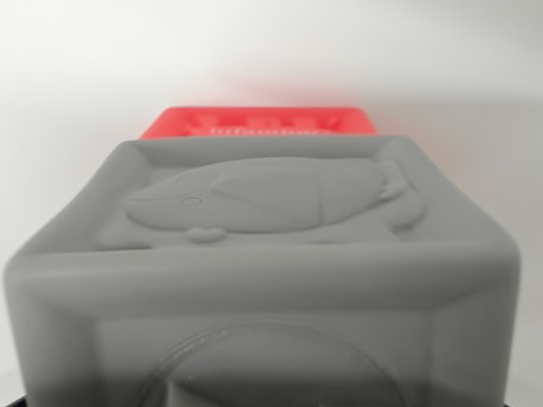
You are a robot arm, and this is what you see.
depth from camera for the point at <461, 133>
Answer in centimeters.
16 centimeters
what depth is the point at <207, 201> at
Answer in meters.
0.09 meters
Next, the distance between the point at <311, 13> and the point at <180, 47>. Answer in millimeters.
35 millimeters
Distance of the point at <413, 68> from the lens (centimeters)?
16 centimeters
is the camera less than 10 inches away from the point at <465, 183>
Yes
